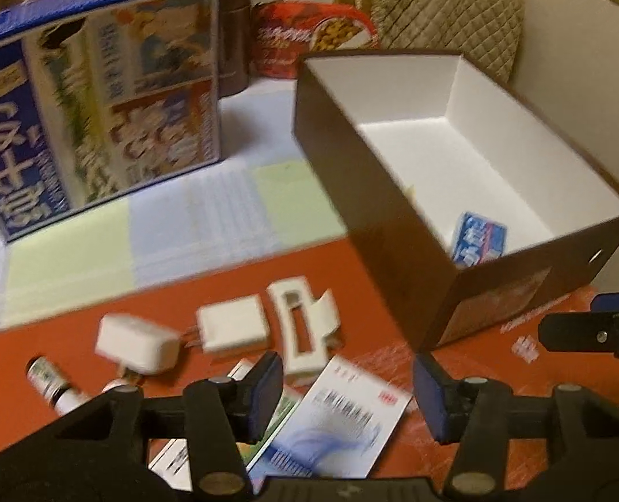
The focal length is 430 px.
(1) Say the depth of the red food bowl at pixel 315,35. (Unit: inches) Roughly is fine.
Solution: 24 inches
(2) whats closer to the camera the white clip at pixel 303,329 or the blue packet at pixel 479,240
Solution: the white clip
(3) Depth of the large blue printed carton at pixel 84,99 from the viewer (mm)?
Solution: 347 millimeters
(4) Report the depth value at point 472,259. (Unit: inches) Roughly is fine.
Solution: 15 inches
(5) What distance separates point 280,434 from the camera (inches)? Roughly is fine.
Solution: 10 inches
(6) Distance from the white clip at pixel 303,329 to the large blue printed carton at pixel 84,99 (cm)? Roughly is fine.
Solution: 29 centimeters
